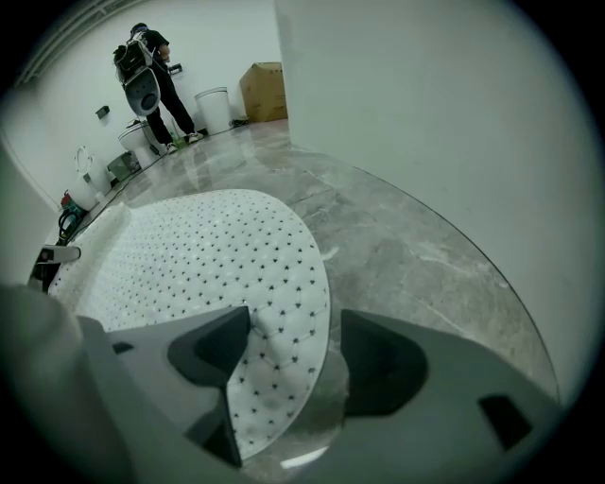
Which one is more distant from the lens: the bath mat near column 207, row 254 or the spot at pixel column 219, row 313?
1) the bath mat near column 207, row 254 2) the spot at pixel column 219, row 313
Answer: 1) the bath mat near column 207, row 254
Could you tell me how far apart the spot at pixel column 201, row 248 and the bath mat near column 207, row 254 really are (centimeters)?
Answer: 1.6 centimetres
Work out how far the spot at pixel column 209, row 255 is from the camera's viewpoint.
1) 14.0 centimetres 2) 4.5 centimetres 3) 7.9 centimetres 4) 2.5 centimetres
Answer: 1) 14.0 centimetres
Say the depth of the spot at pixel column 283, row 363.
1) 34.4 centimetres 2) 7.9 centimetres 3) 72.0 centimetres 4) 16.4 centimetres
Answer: 2) 7.9 centimetres
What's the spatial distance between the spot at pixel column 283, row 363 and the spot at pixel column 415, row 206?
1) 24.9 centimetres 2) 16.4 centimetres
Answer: 1) 24.9 centimetres
